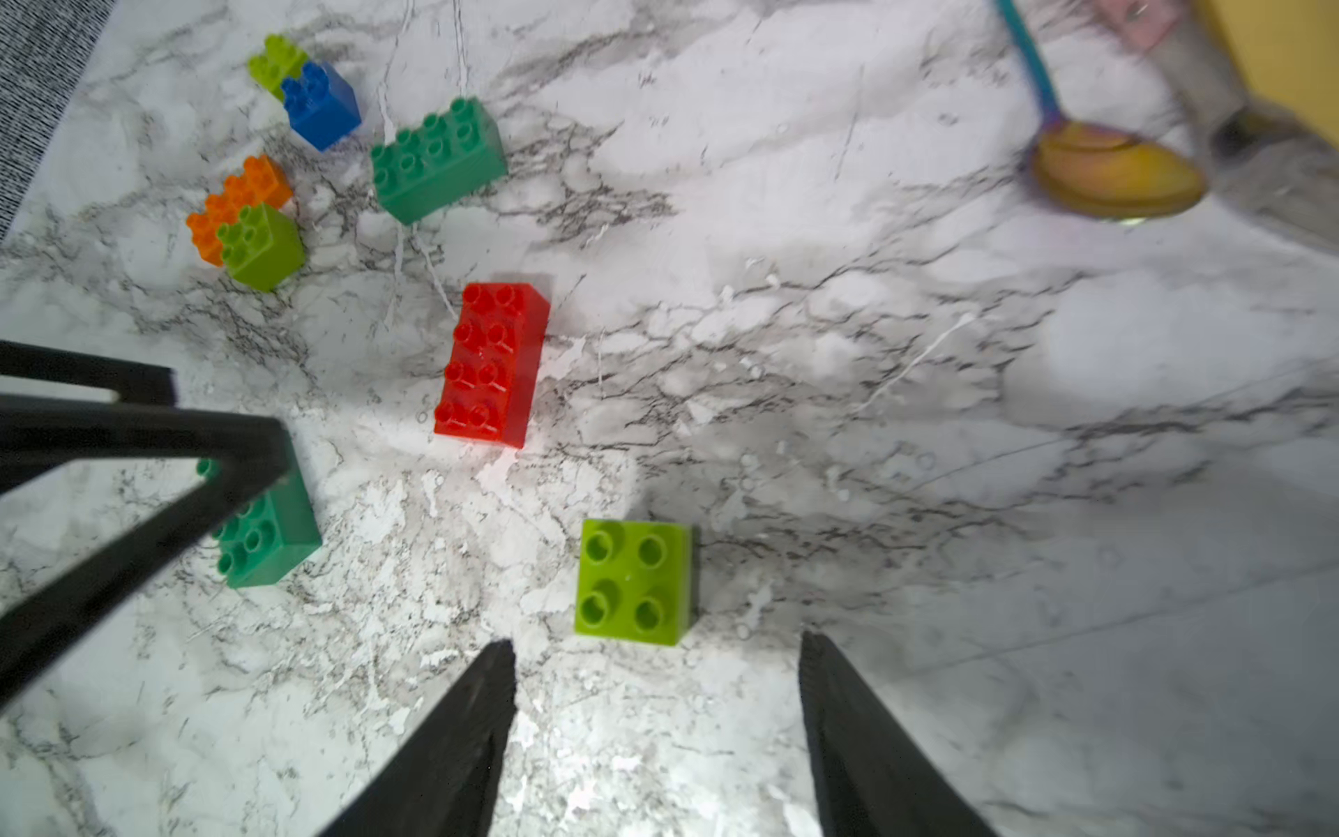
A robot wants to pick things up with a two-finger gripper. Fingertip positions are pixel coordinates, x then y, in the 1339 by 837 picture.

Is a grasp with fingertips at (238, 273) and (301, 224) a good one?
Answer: Yes

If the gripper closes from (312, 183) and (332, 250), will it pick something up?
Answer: No

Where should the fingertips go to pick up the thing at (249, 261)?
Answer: [[234, 284], [308, 222]]

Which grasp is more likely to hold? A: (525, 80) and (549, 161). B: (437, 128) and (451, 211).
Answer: B

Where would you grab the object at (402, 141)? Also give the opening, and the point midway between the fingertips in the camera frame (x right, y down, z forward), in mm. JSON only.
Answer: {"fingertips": [[379, 220], [519, 146]], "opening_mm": 87, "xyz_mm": [-109, -109, 247]}

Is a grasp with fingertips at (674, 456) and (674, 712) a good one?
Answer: Yes

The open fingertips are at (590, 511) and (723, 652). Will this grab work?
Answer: Yes

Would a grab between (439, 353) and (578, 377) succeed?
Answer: Yes

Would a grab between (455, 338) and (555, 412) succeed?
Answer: Yes

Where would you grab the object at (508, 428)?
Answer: [[488, 471], [513, 279]]

